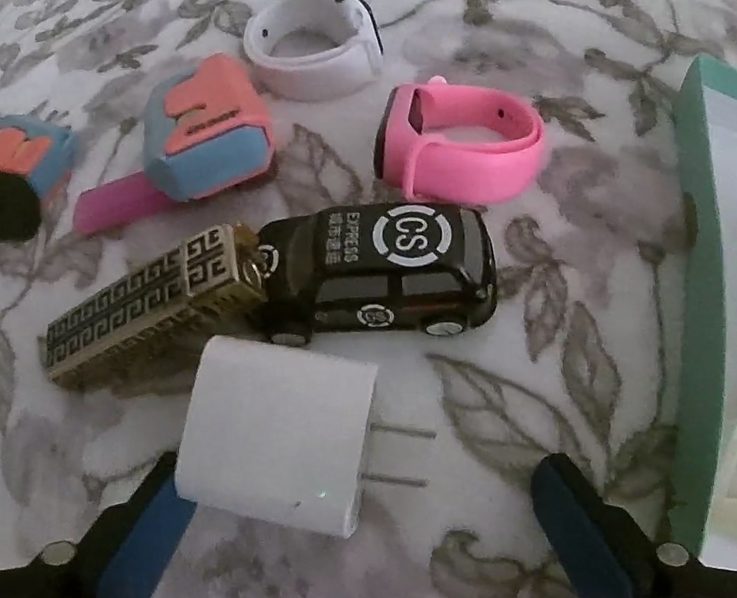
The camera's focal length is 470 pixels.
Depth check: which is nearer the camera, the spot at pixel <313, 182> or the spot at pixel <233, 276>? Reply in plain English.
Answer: Should be the spot at pixel <233, 276>.
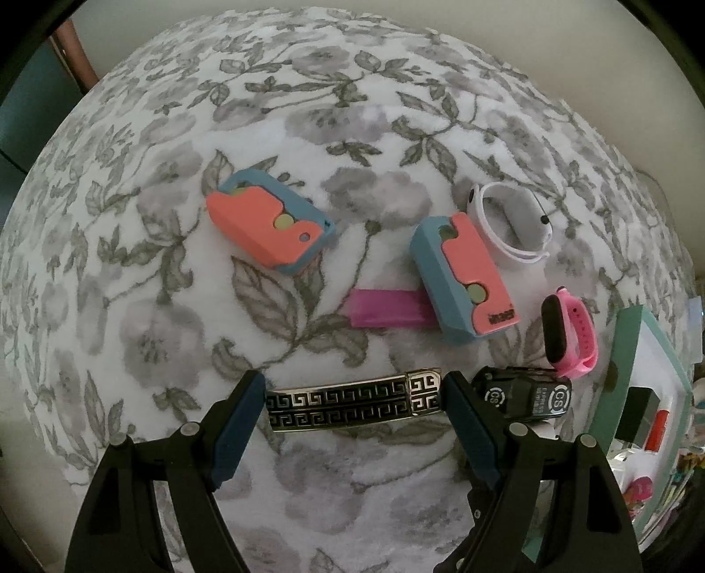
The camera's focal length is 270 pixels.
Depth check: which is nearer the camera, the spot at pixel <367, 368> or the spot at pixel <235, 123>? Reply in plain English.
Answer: Should be the spot at pixel <367, 368>.
